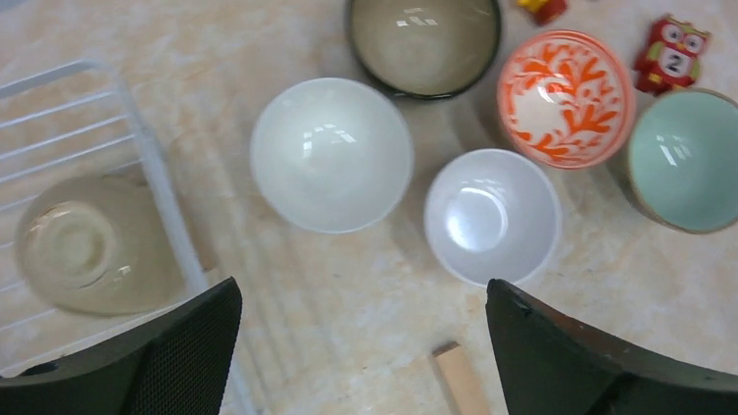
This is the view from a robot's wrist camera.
In image coordinates, is the wooden block @ column 462, row 378 located right or left of the pale-green bowl @ column 695, row 144? Answer: Left.
Relative to the white bowl @ column 331, row 149, how far left/right, up/down and forward/back is the wooden block @ column 462, row 378, using the camera's directions? Give it in cm. A rough figure will do. Answer: Right 11 cm, then down 20 cm, then forward 0 cm.
In the camera image, is the wooden block @ column 462, row 378 up or down from the pale-green bowl @ column 695, row 144? Answer: Down.
